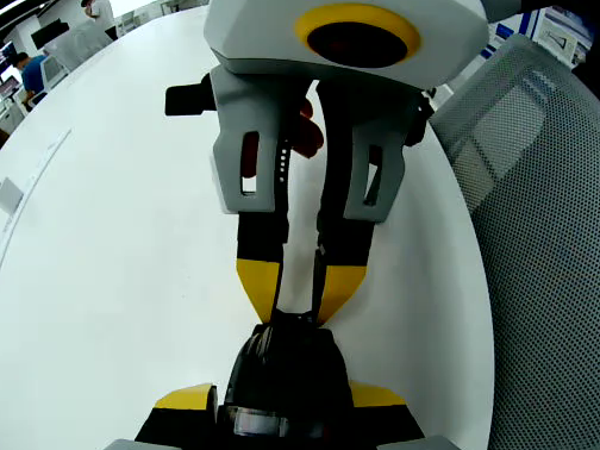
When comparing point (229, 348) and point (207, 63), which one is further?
point (207, 63)

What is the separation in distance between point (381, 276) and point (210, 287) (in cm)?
12.2

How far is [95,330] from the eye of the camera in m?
0.141

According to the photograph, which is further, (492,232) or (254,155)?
(492,232)

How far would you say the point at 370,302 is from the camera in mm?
163

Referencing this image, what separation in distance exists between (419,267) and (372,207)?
9.5cm

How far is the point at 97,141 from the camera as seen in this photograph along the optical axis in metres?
0.271

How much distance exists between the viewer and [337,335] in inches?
5.94

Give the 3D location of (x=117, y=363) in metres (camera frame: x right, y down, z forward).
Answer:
(-0.136, 0.097, 0.130)

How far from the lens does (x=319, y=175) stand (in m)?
0.220

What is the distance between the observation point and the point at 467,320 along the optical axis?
0.155 metres

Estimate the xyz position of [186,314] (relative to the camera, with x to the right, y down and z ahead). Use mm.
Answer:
(-79, 60, 154)

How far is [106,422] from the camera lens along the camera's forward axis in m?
0.103

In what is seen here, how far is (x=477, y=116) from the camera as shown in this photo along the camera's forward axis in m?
0.238

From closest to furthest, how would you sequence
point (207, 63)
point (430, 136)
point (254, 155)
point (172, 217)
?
point (254, 155) → point (172, 217) → point (430, 136) → point (207, 63)

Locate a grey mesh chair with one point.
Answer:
(567, 318)

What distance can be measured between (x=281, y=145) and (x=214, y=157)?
29mm

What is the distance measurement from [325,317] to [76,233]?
0.256 metres
